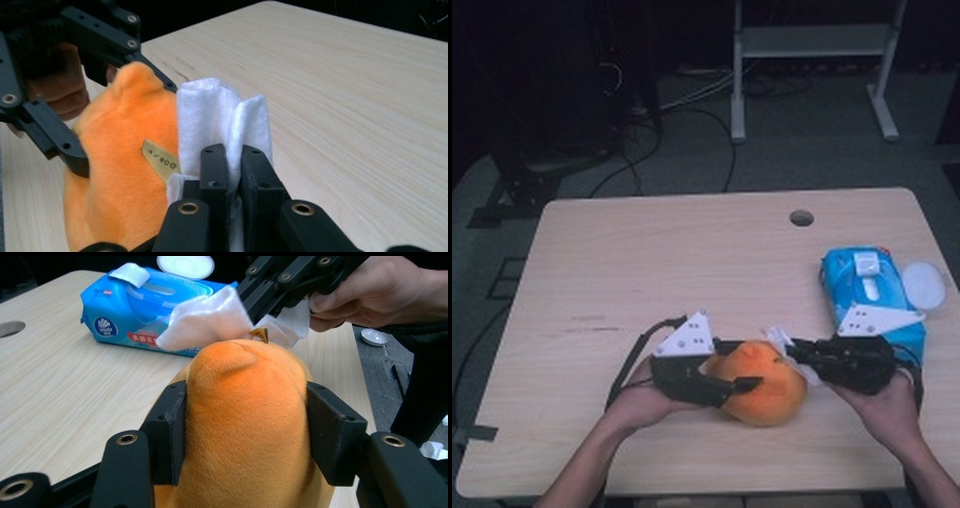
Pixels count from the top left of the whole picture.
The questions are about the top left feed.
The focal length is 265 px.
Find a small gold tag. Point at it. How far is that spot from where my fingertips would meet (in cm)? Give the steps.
Where the fingertips would meet: pixel (223, 166), depth ≈ 11.2 cm
Small gold tag: pixel (160, 162), depth ≈ 11.6 cm
Forward = object depth - fingertip depth = 11.6 - 11.2 = 0.4 cm
Right of the fingertips ≈ -2.7 cm
Down from the fingertips ≈ -0.1 cm
Distance = sqrt(forward^2 + right^2 + down^2) = sqrt(0.4^2 + (-2.7)^2 + (-0.1)^2) = 2.7 cm
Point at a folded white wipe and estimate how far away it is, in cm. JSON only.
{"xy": [221, 122], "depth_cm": 9.9}
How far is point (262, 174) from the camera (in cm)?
8.1
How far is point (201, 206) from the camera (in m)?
0.070
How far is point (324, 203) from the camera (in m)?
0.220
